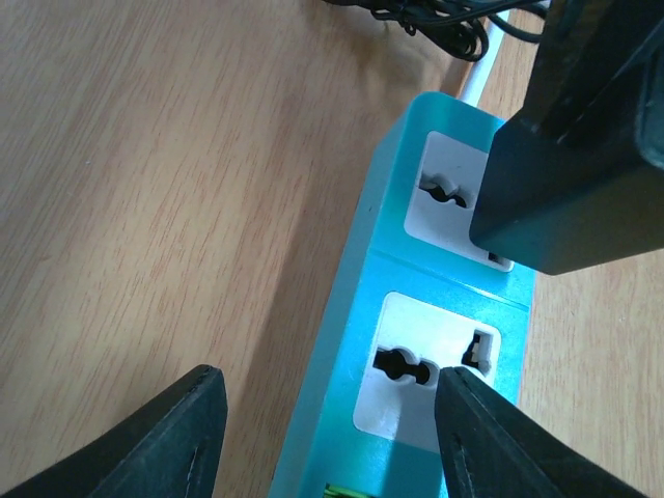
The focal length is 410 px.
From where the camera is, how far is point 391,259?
0.104 m

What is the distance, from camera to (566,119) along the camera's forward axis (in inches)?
2.71

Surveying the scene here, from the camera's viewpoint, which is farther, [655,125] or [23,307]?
[23,307]

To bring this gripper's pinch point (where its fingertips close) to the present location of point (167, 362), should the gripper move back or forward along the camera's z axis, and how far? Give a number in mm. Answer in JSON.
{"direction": "forward", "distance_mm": 19}

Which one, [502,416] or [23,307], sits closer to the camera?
[502,416]

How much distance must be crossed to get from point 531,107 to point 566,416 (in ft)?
0.379

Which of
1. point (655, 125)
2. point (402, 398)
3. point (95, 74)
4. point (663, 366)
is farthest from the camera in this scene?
point (663, 366)

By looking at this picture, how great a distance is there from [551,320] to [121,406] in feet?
0.468

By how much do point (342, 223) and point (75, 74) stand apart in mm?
98

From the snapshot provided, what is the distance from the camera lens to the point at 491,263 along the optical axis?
11.0 cm

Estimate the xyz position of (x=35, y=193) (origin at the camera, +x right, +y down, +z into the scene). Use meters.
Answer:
(-0.085, -0.015, 0.117)

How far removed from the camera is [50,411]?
0.105 metres

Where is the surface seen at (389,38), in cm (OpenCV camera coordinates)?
(2.4, -8.3, 16.1)

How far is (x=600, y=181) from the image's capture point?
6.2 centimetres

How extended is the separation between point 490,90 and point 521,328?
0.346 feet

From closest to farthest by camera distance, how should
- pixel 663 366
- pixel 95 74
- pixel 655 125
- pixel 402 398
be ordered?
pixel 655 125 < pixel 402 398 < pixel 95 74 < pixel 663 366

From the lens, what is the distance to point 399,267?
0.104 m

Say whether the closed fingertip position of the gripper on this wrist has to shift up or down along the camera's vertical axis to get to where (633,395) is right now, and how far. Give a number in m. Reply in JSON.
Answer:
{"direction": "down", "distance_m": 0.021}

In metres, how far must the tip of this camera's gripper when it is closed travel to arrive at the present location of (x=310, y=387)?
0.012

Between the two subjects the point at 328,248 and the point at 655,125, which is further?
the point at 328,248

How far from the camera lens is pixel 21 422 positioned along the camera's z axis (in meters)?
0.103

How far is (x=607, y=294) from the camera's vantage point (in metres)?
0.155

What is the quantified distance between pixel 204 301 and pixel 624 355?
0.152 metres

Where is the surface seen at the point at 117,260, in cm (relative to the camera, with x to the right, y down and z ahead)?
(-6.1, 0.4, 11.8)

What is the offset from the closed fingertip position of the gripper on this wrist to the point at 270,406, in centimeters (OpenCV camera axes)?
(-1.8, 1.3, 2.2)

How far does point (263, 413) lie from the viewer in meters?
0.116

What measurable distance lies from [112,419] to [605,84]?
132 millimetres
